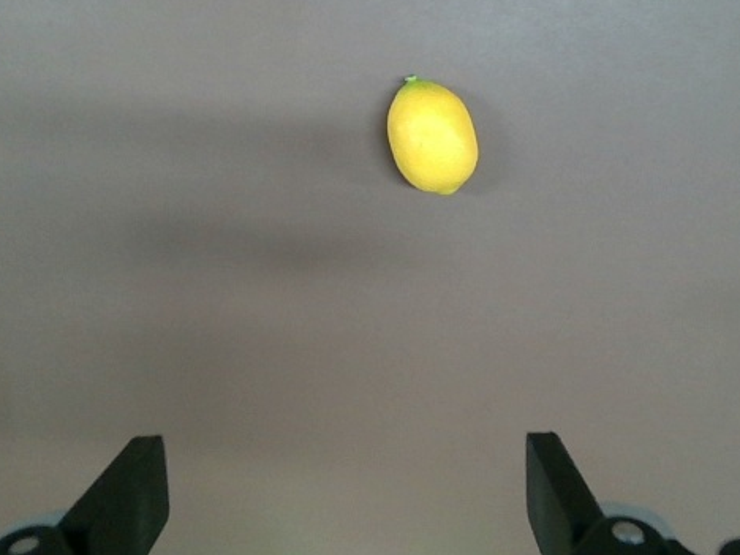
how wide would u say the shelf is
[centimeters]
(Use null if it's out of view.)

null

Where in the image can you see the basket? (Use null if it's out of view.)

null

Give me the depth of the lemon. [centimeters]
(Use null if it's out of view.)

43 cm.

